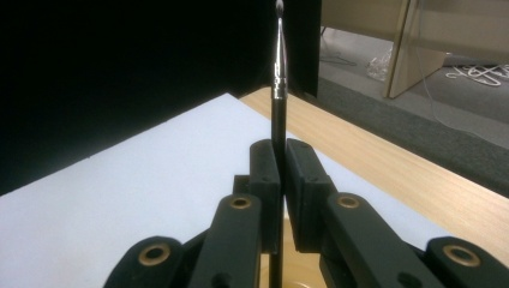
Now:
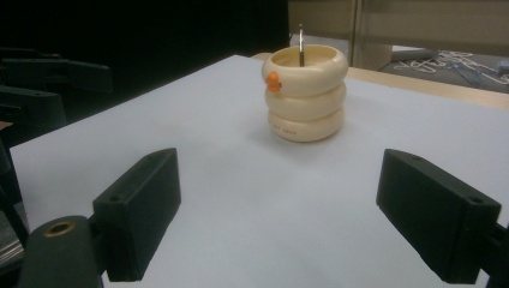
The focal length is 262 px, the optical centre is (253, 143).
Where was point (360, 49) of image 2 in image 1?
[407, 53]
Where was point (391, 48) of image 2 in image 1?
[446, 53]
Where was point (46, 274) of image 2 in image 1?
on the gripper
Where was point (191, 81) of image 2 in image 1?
[149, 141]
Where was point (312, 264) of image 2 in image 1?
out of view
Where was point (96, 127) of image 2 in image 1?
out of view
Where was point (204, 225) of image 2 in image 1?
out of view
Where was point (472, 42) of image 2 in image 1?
out of view
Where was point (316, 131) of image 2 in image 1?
out of view
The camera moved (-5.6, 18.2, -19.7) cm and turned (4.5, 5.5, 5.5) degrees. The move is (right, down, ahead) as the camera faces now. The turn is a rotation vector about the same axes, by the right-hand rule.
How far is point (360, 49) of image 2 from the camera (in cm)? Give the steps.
Same point in image 1: (407, 53)
Lens distortion: small
Corrected for the turn = (407, 53) rotated by (-4.5, -5.5, -5.5) degrees = (364, 67)
Parallax in y = 67 − 49 = 18 px
Pixels from centre = 67 − 143 = -76 px
Depth = (focal length × move down − pixels from centre × move ahead) ÷ parallax = (262 × 18.2 − (-76) × (-19.7)) ÷ 18 = (4768.4 − 1497.2) ÷ 18 = 3271.2 ÷ 18 = 181.7 cm
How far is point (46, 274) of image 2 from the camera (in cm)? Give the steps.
Same point in image 1: it moves with the camera, so can't triangulate
Estimated depth ≈ 4.6 cm
